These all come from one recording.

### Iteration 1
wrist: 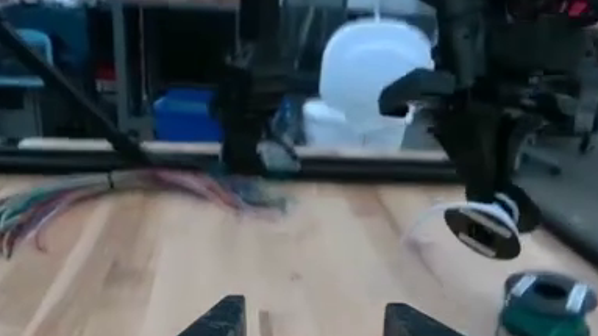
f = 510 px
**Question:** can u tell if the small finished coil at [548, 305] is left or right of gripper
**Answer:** Right

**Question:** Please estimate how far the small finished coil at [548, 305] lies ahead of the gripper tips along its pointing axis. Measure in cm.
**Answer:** 24.9 cm


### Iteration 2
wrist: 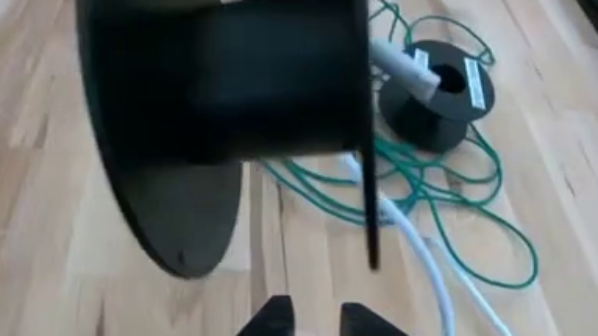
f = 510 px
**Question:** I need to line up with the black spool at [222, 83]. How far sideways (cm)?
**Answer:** Left 1.8 cm


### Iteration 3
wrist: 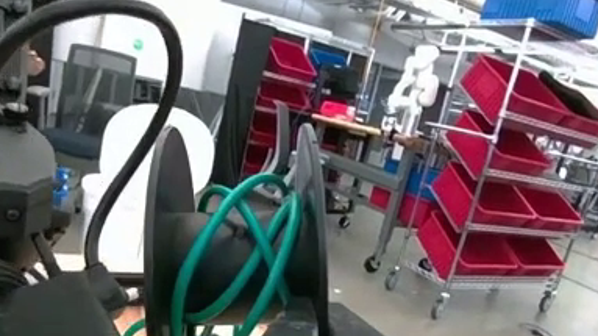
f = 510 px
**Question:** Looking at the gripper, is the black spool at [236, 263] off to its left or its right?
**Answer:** Left


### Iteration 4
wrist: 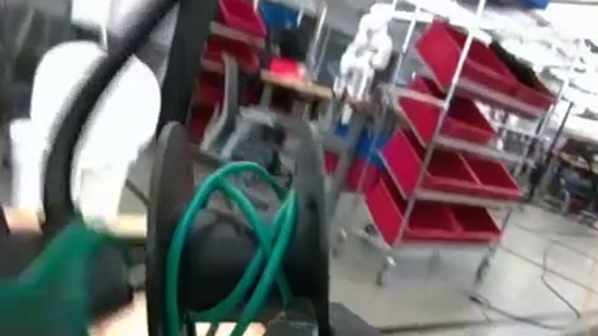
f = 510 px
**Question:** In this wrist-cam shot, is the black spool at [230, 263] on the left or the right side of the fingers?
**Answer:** Left

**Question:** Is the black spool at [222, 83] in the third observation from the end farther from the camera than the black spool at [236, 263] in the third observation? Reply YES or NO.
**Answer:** NO

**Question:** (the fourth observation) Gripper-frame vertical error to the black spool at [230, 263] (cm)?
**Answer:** Up 1.0 cm

